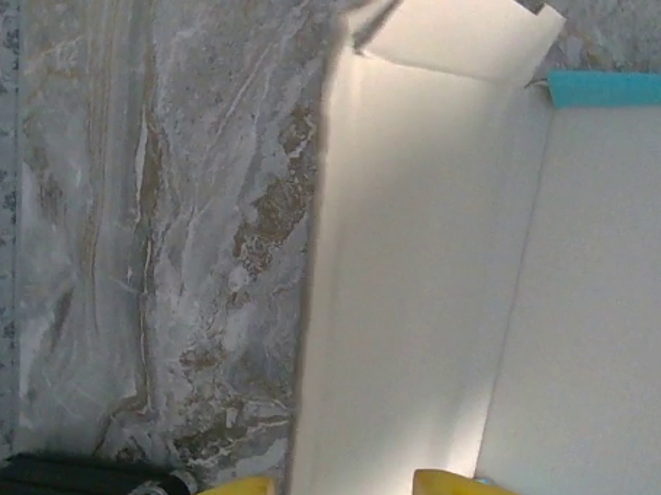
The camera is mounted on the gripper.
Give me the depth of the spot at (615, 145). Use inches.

Roughly 8.8 inches from the viewpoint.

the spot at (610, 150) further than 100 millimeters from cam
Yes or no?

yes

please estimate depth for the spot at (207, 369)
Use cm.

About 35.5 centimeters.

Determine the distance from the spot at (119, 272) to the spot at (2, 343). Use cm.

Roughly 18.0 centimeters in a straight line.

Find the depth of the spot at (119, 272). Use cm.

The depth is 37.5 centimeters.

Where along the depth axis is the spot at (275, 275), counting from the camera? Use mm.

It's about 315 millimeters away.

